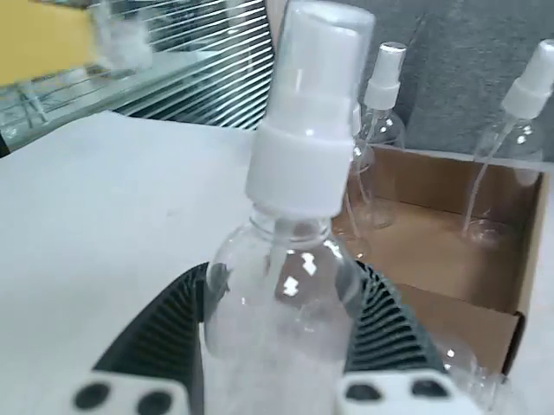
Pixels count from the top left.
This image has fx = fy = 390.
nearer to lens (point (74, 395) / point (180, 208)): point (74, 395)
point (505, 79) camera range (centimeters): 37
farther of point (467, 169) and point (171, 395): point (467, 169)
